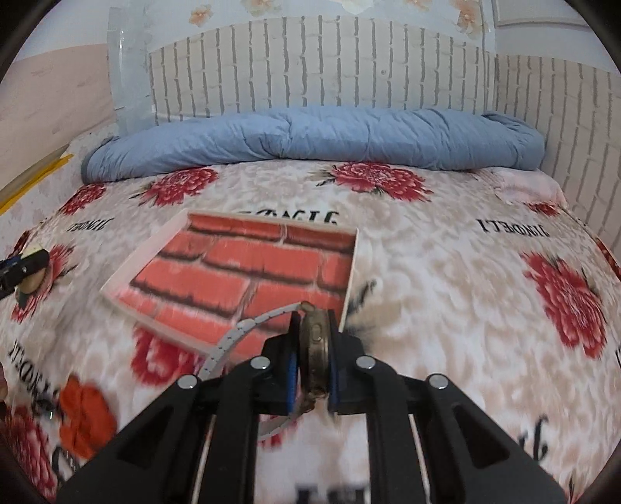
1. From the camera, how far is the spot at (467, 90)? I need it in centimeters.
80.5cm.
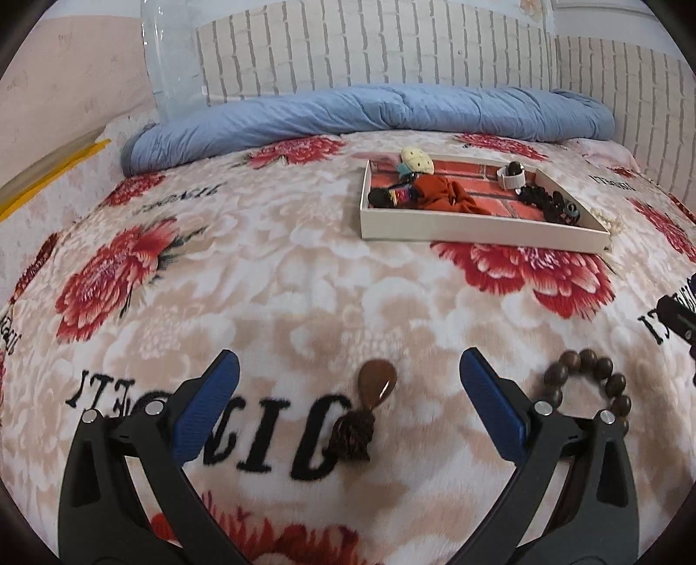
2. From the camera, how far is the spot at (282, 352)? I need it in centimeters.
18.1cm.
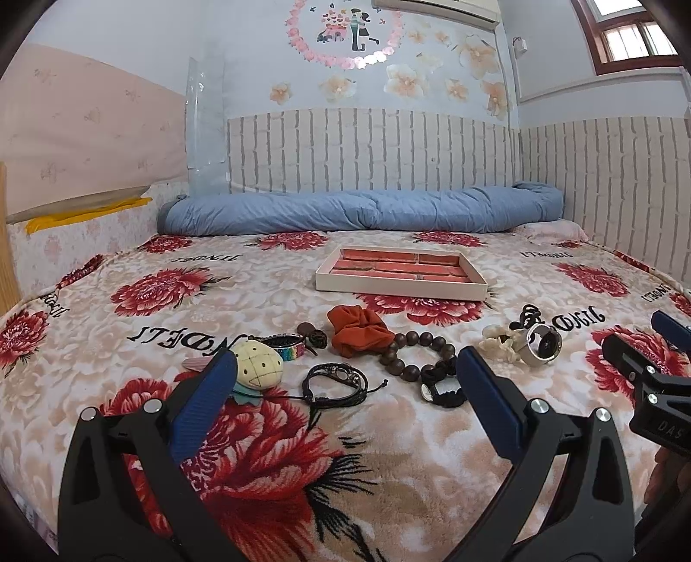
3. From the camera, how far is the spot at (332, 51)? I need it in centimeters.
114.0cm.
